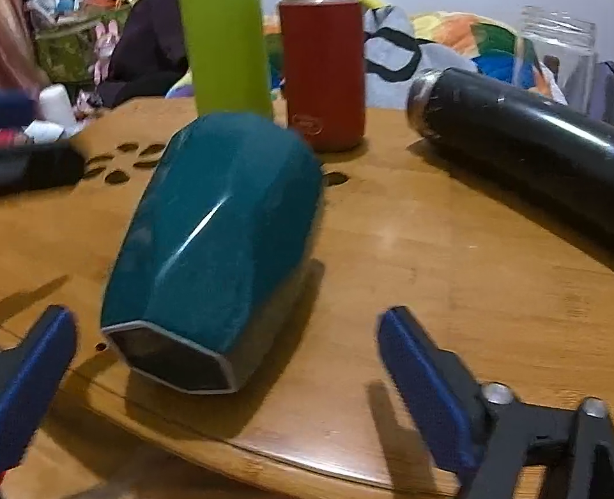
### is the spot at pixel (541, 21) closer than 14 centimeters to the camera
no

### Out of the spot at pixel (283, 442) and the spot at pixel (128, 176), which is closer in?
spot at pixel (283, 442)

### How far does the spot at pixel (283, 442) sit from the spot at pixel (345, 311)? Give it in centimeters. Roughly is fine. Number only.
6

### Let me know how far beyond the spot at pixel (269, 321) the spot at pixel (345, 311) sits along the viewing direction. Give it in centimeters. Roughly is fine. Number only.
4

### How far is the spot at pixel (269, 321) located from the spot at pixel (128, 176)? Give it in centimeters. Roughly is fine. Number only.
20

### What is the distance between the spot at pixel (69, 235) and the spot at pixel (541, 21), measured point to point? Give it in centimeters. Roughly is fine. Number only.
36

### What's the depth to the spot at pixel (106, 315)? Give it in centimeters. Roughly is fine. Number only.
11

